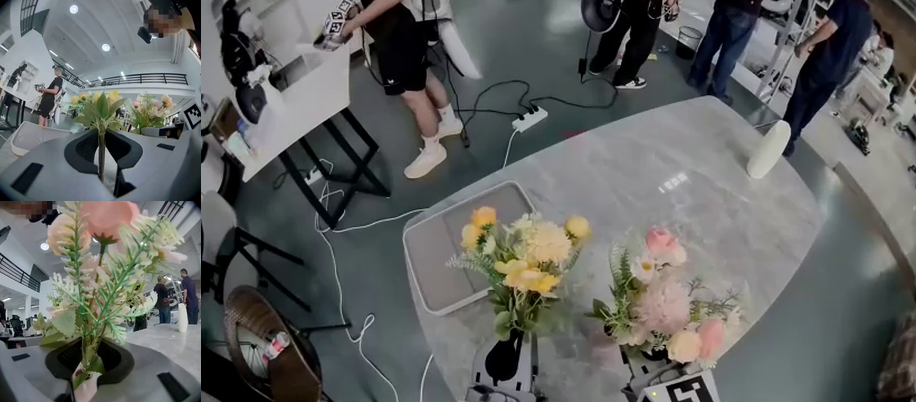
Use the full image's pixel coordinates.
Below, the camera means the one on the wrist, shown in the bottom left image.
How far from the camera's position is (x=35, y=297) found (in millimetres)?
2819

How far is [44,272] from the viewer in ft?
12.675

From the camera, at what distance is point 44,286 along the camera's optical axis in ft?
10.813

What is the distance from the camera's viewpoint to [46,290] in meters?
3.264

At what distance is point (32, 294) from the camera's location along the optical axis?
2.595m

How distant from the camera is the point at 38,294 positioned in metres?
3.122

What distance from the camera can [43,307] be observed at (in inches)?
120.08

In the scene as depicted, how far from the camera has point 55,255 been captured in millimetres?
3948

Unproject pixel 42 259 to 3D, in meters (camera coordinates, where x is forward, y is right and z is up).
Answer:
(3.302, -4.432, 3.475)

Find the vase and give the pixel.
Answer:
(84,390)
